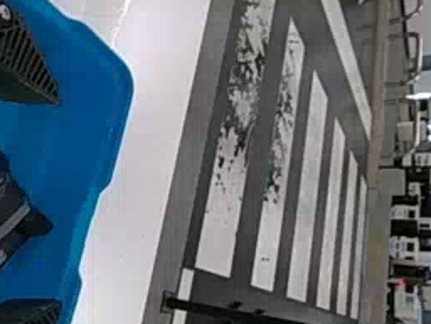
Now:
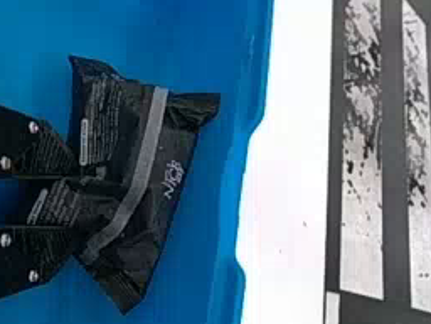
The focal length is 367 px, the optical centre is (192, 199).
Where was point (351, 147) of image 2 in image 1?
[224, 144]
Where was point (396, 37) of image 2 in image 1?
[279, 54]
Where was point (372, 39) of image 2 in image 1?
[260, 50]
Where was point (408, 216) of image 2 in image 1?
[261, 210]
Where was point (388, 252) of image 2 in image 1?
[240, 238]
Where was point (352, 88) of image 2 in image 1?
[235, 92]
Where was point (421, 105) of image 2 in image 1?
[289, 116]
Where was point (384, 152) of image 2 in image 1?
[252, 153]
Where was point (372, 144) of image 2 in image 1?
[243, 144]
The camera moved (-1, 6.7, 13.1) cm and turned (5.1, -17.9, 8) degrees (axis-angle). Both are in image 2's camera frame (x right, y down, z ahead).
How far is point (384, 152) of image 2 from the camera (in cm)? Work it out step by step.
In image 1: (252, 153)
Lens distortion: small
Without the rotation = (252, 153) rotated by (-5.1, 17.9, -8) degrees = (373, 166)
Disparity in y = 166 - 152 = 14 px
Pixels from centre = 166 - 199 = -33 px
Depth = (focal length * move down - pixels from centre * move ahead) / disparity = (367 * 6.7 - (-33) * 13.1) / 14 = (2458.9 - (-432.3)) / 14 = 2891.2 / 14 = 206.5 cm
